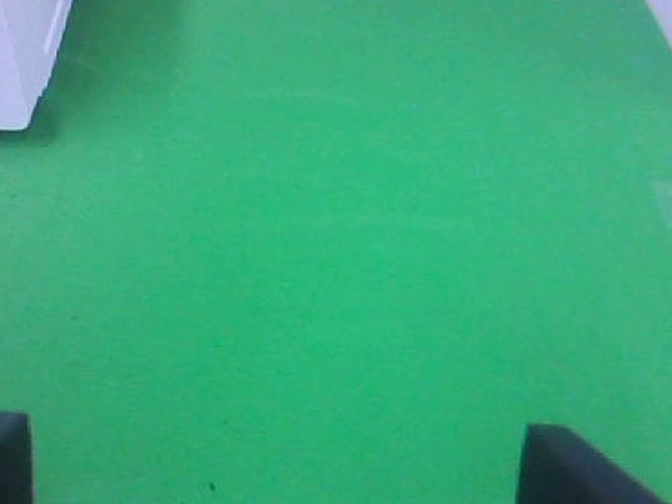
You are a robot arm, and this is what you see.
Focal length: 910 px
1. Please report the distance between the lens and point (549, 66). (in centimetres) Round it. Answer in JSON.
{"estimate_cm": 61}
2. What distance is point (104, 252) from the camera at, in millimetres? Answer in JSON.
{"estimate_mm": 475}
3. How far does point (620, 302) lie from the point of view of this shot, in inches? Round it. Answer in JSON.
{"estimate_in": 19}
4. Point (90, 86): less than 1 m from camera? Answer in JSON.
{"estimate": true}
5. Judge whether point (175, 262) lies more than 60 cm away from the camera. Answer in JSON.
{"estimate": false}
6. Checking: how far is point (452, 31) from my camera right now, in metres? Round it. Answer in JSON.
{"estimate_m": 0.62}
